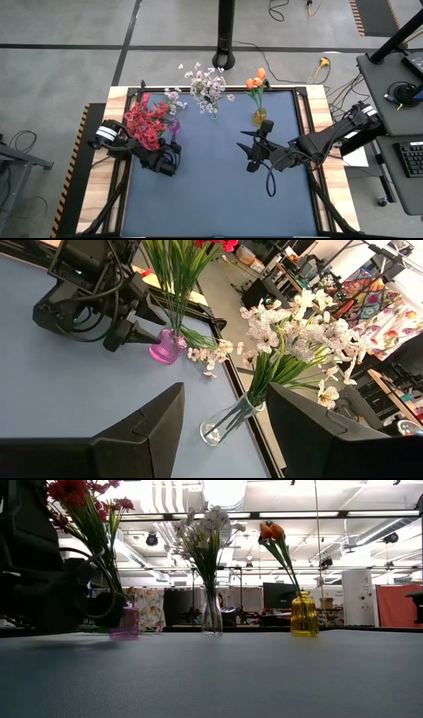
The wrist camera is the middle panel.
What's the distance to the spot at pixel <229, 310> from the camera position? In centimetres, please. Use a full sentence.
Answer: The z-distance from the camera to the spot at pixel <229, 310> is 303.9 cm.
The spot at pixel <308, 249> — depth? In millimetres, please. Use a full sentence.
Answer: The camera sees the spot at pixel <308, 249> at a depth of 3676 mm.
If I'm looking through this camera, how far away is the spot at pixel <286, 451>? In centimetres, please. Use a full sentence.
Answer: The depth of the spot at pixel <286, 451> is 8.8 cm.
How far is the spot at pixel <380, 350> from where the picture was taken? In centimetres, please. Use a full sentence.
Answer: Along the camera's viewing axis, the spot at pixel <380, 350> is 369.1 cm out.
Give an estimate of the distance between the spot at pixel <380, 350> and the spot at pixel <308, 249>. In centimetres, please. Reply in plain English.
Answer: Straight-line distance, the spot at pixel <380, 350> to the spot at pixel <308, 249>: 214.5 cm.
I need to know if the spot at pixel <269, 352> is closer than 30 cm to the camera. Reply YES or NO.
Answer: YES
